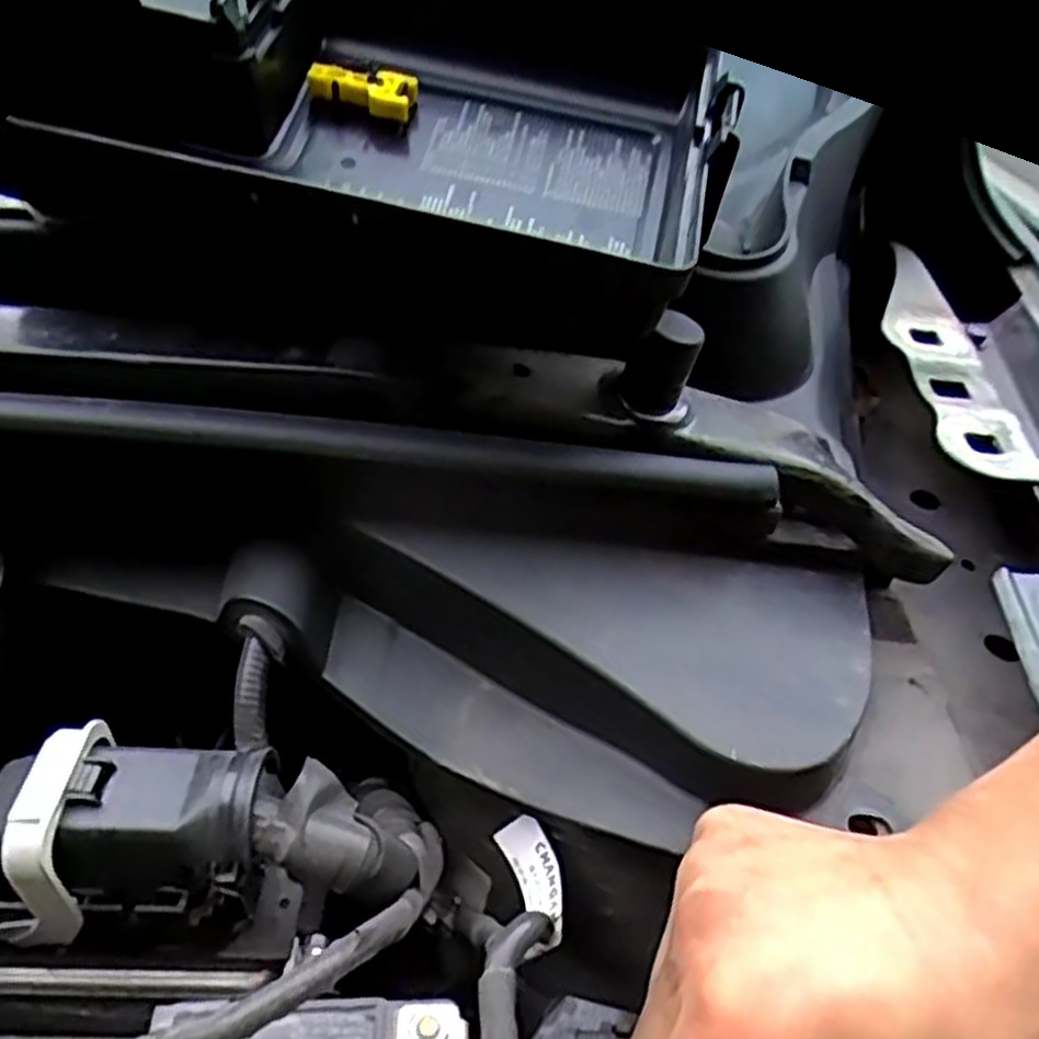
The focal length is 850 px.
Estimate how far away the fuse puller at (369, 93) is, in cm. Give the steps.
Endpoints: (308, 71), (416, 103)
Physical size ≈ 4.4 cm
Size in pixels = √((416 - 308)² + (103 - 71)²) = 113 px
Depth = focal length × physical size / size in pixels = 850 × 4.4 / 113 = 33.1 cm
